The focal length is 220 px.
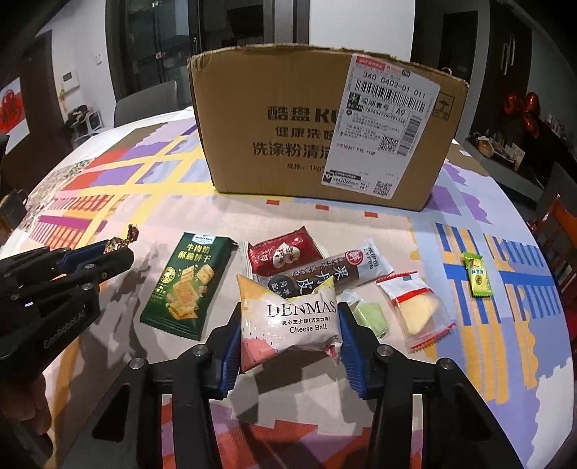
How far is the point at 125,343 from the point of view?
123 millimetres

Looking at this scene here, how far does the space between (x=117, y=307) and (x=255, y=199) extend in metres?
0.17

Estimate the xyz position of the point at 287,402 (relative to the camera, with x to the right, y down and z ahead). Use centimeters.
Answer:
(-0.3, 9.1, 10.9)

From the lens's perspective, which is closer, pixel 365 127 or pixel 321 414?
pixel 321 414

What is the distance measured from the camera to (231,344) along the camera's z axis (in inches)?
3.06

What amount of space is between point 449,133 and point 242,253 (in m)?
0.21

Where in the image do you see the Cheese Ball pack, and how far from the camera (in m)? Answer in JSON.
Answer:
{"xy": [288, 321], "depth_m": 0.092}

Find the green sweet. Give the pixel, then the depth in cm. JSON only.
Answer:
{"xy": [371, 318], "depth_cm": 13.4}

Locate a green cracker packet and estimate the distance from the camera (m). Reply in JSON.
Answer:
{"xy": [183, 285], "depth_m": 0.147}

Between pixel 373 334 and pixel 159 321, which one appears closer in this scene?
pixel 373 334

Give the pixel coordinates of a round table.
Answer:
(487, 360)

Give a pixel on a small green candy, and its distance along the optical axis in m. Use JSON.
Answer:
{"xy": [476, 274], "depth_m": 0.151}

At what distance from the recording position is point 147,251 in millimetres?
181

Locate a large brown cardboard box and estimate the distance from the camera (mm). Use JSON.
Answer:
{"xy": [288, 133], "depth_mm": 170}

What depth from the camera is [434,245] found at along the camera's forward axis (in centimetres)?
18.8

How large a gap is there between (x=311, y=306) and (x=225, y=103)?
16.8 cm

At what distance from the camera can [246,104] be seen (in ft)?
0.49

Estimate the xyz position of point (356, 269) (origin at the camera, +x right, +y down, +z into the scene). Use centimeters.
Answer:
(4.6, 1.5, 15.4)

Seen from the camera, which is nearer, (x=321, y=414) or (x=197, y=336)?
(x=321, y=414)

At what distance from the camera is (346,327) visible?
91 mm

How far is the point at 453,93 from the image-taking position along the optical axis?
10.9cm

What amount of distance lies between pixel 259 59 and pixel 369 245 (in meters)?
0.17

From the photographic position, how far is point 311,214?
0.21 meters
